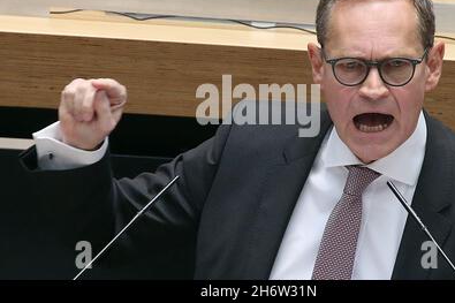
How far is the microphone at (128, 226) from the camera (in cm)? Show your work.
Edges: (73, 280), (178, 176)
Physical size across the line of sight ≈ 18.2 cm
Apparent size = √((178 − 73)² + (280 − 176)²) = 148 px
Focal length ≈ 3290 px
Distance = focal length × physical size / apparent size = 3290 × 18.2 / 148 = 404.6 cm
